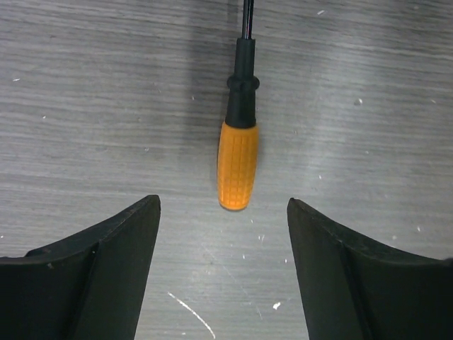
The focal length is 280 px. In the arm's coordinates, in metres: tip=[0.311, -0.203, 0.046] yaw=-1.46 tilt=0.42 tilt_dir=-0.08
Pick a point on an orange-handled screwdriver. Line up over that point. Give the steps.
Orange-handled screwdriver: pixel (238, 146)
Spot straight below the gripper: (220, 188)
Error right in the image: about 0.009 m
Error up in the image: about 0.027 m
Image right, in the arm's axes = (cos(yaw), sin(yaw)) = (cos(-1.46), sin(-1.46)) = (0.111, -0.994)
Image up, in the arm's axes = (-sin(yaw), cos(yaw)) = (0.994, 0.111)
Move = error right * image right + error up * image up = 0.009 * (0.111, -0.994) + 0.027 * (0.994, 0.111) = (0.028, -0.006) m
New position = tip + move = (0.311, -0.203) + (0.028, -0.006) = (0.339, -0.209) m
Length of the move = sqrt(0.028^2 + (-0.006)^2) = 0.029 m
Lined up already (within 0.02 m)? 0.029 >= 0.02, so no
